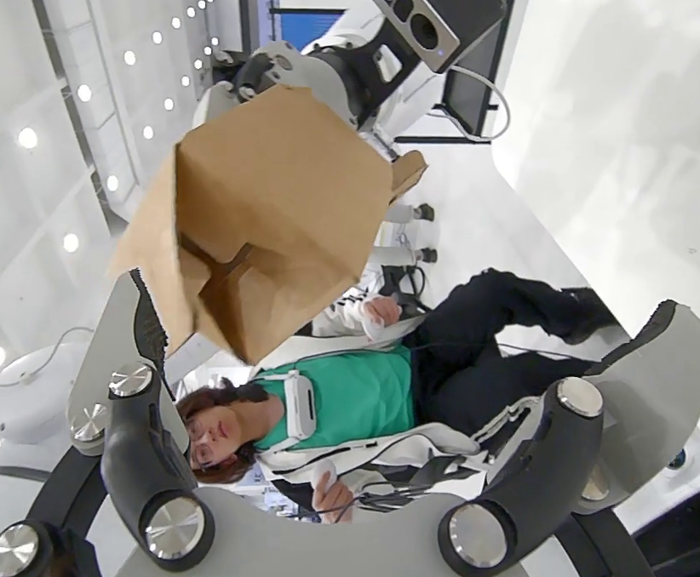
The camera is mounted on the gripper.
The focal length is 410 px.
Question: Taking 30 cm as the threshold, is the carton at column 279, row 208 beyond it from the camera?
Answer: no

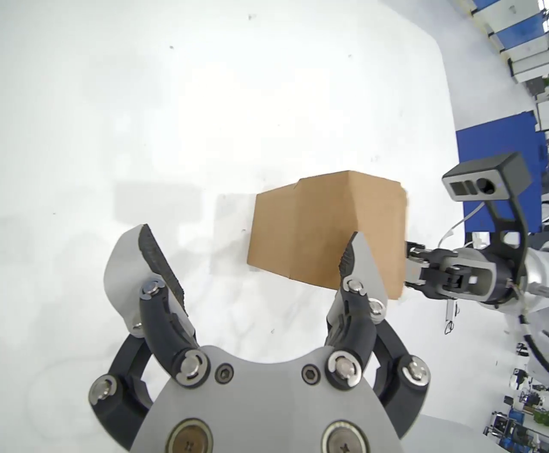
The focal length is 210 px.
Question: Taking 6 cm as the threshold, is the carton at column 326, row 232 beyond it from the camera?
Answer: yes

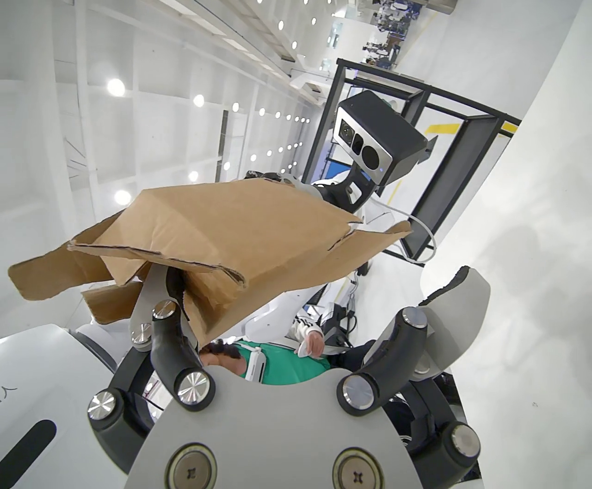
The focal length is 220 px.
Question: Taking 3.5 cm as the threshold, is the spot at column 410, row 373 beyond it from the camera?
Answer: yes

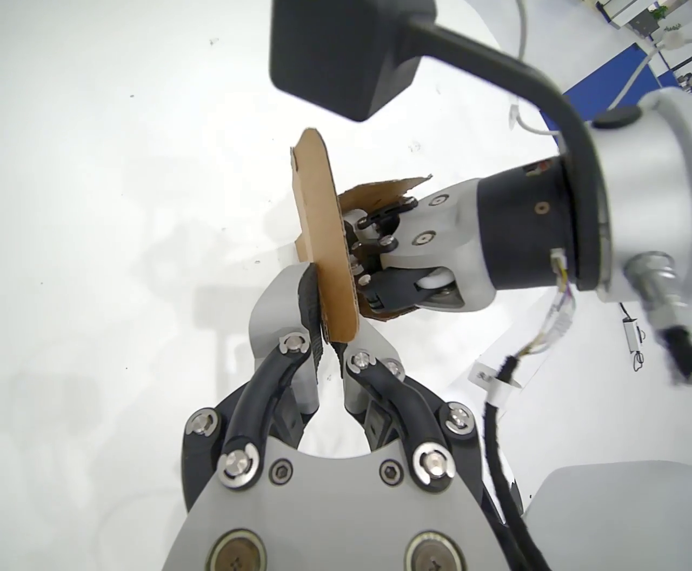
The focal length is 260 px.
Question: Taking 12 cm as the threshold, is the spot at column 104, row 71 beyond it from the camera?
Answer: yes

